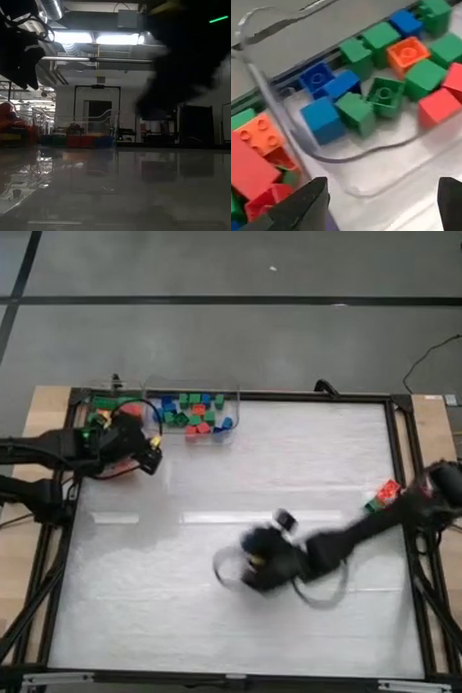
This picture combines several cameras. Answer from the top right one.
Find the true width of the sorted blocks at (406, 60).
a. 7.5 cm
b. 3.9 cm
b
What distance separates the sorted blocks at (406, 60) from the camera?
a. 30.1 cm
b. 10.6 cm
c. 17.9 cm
a
